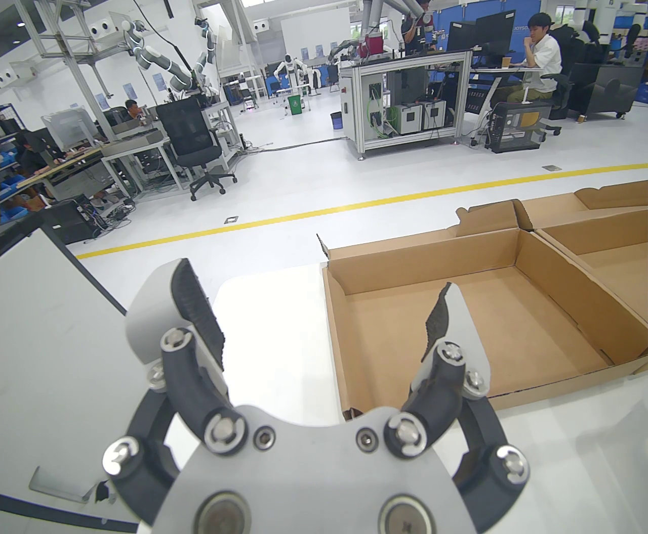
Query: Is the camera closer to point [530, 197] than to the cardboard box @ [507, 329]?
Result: nope
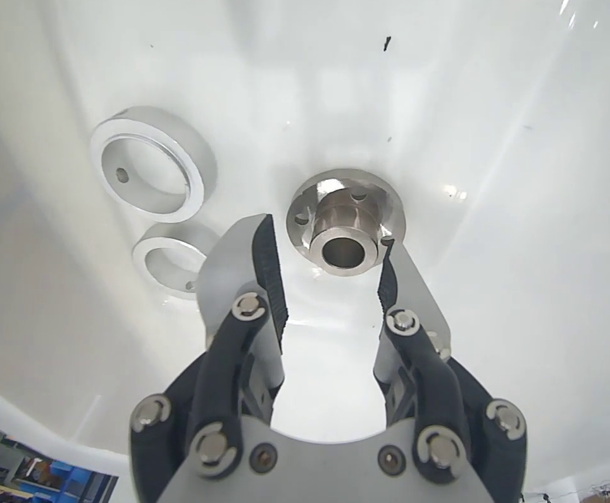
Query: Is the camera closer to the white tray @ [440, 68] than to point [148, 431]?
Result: nope
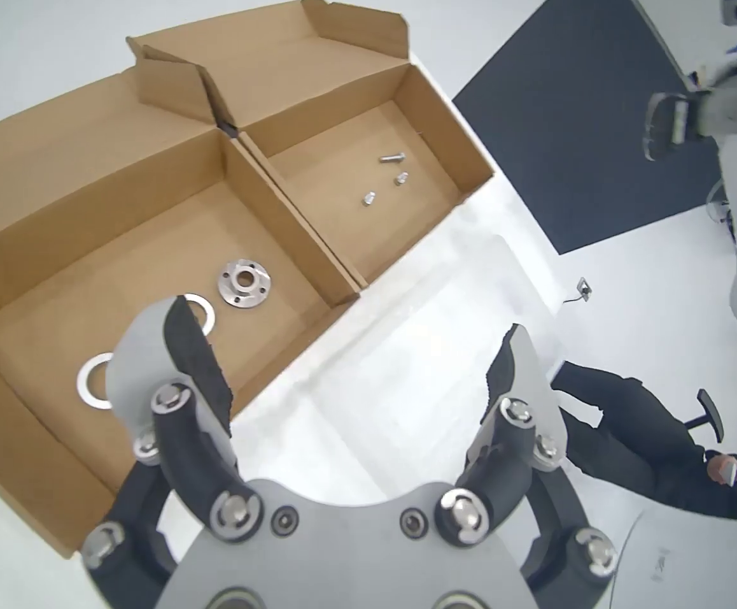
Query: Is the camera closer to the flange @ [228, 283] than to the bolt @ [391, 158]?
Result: yep
